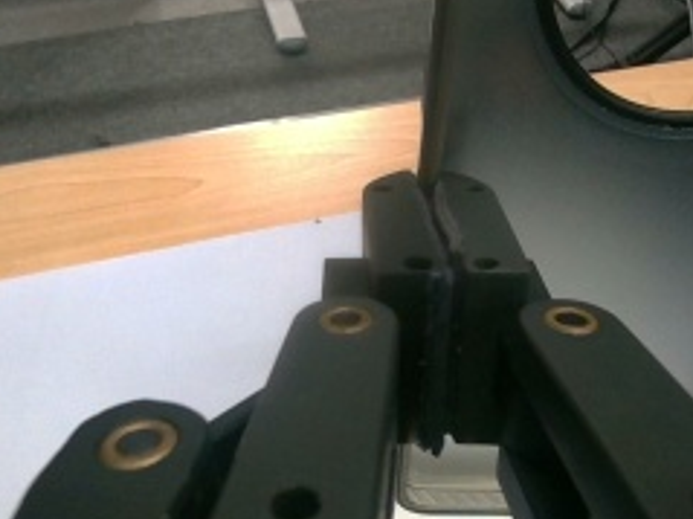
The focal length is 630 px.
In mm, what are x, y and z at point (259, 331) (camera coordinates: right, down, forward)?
(-40, 34, 298)

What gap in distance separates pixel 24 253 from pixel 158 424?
320 mm

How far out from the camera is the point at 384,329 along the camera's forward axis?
0.077 metres

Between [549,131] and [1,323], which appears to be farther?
[1,323]

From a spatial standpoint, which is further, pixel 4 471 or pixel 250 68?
pixel 250 68

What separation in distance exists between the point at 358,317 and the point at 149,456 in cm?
3.1

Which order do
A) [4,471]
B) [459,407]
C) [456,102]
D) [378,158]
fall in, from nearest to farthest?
[459,407]
[456,102]
[4,471]
[378,158]

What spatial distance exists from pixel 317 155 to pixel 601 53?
1.368 meters

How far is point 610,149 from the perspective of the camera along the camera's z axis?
0.397 ft

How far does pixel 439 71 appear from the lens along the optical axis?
0.111 m

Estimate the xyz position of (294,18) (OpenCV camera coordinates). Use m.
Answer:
(-0.119, -0.557, 1.487)

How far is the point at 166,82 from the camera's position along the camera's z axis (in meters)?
1.387

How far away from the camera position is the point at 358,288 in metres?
0.095

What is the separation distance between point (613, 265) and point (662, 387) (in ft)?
0.276

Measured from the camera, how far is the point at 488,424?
0.288ft

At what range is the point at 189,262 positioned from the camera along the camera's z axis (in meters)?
0.319

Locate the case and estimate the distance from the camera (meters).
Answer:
(662, 224), 0.134 meters

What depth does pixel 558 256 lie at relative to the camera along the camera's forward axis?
141 mm
